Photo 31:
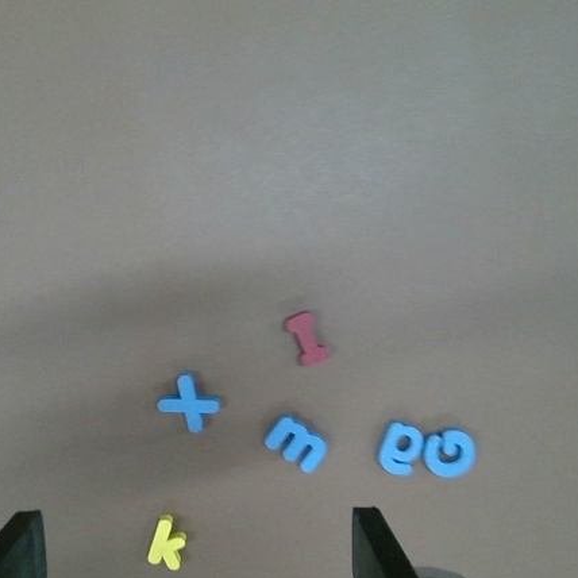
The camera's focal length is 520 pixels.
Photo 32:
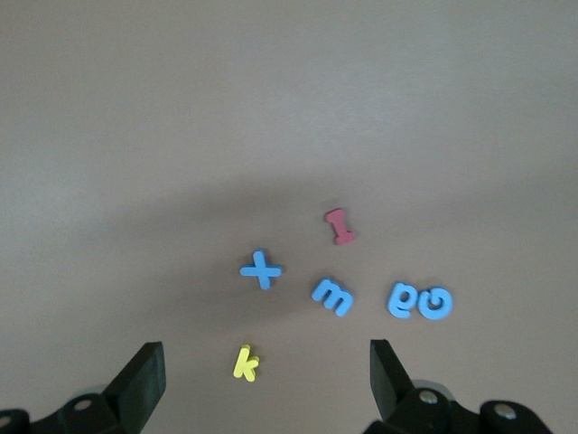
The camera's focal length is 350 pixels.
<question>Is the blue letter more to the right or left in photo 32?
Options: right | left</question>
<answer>right</answer>
